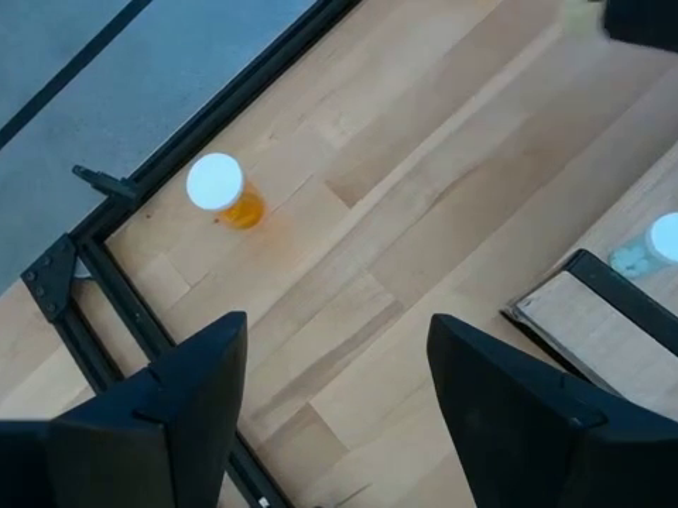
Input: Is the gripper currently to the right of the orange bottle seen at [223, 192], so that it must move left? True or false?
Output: true
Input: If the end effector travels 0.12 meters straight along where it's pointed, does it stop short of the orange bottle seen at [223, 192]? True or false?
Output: true
